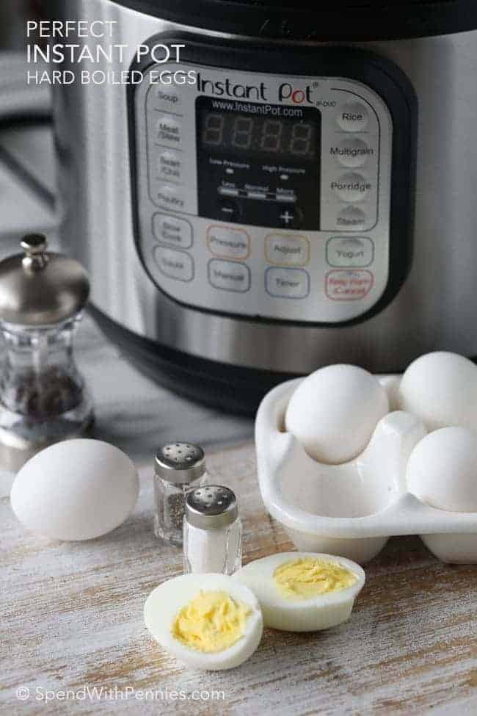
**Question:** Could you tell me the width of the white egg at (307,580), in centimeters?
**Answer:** About 3.6 cm across.

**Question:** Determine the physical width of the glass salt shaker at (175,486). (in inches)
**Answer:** The glass salt shaker at (175,486): about 0.9 in.

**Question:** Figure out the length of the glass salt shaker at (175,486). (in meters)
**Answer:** Probably 0.048 m.

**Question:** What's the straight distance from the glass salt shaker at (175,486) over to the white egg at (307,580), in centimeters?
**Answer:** They're about 9.3 cm apart.

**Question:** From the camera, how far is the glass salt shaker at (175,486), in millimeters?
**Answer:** The glass salt shaker at (175,486) sits about 866 mm away.

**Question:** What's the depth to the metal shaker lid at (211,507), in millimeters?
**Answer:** Somewhere near 820 mm.

